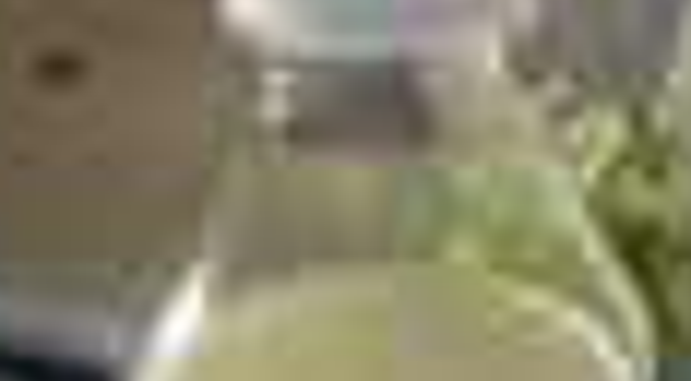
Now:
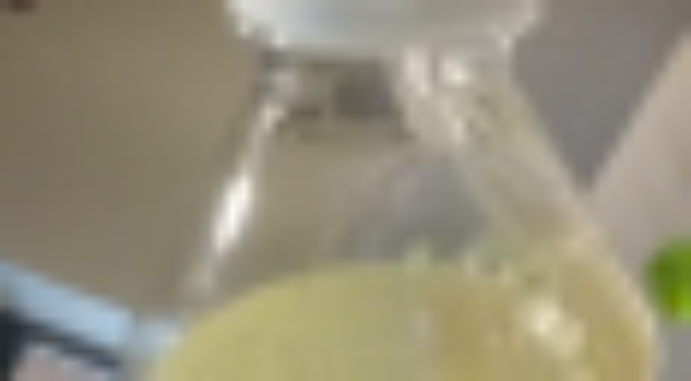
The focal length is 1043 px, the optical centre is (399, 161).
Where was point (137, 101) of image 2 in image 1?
[191, 146]
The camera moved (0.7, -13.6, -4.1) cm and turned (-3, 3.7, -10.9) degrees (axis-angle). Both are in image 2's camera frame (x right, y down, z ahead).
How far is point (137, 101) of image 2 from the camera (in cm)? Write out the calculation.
Same point in image 1: (191, 146)
Lens distortion: small
With the camera's turn undone = (191, 146) rotated by (3, -3.7, 10.9) degrees = (132, 45)
Shift in y = 45 - 101 = -56 px
Pixels from centre = 45 - 161 = -116 px
Depth = (focal length * move down - pixels from centre * move ahead) / shift = (1043 * (-13.6) - (-116) * (-4.1)) / (-56) = (-14184.8 - 475.6) / (-56) = -14660.4 / (-56) = 261.8 cm
